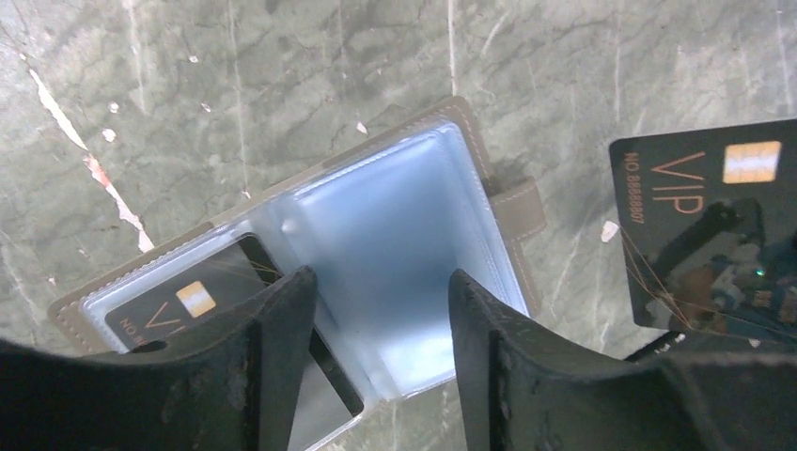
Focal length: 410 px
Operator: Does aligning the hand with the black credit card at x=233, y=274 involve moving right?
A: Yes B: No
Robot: B
